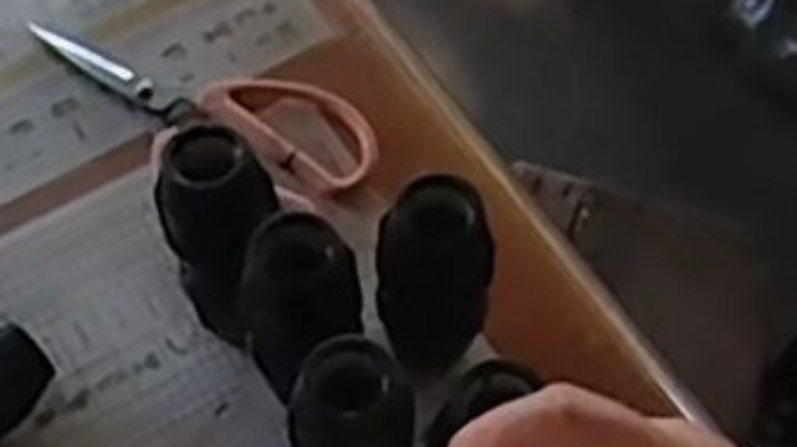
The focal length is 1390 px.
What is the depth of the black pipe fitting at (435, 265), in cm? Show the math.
Edge pixels: (435, 174), (435, 381)
True size ~ 8.5 cm
Size in the image = 381 - 174 = 207 px
Depth = focal length * true size / size in the image = 1390 * 8.5 / 207 = 57.1 cm
